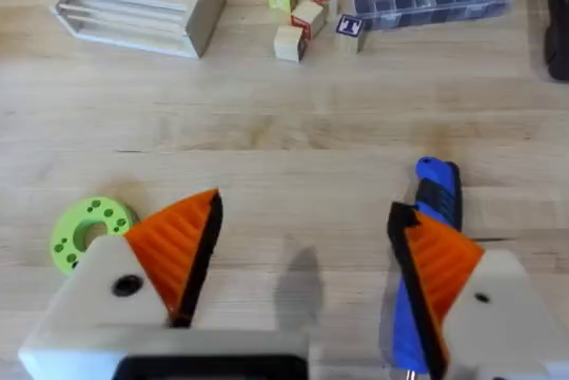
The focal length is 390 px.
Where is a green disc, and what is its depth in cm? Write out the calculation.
Pixel: (100, 210)
Endpoints: (51, 253), (120, 203)
Apparent size = √((120 − 51)² + (253 − 203)²) = 85 px
True size ≈ 8.6 cm
Distance from the camera = focal length × true size ÷ apparent size = 390 × 8.6 ÷ 85 = 39.5 cm
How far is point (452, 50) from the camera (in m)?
0.47
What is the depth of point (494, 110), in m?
0.44
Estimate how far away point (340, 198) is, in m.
0.42
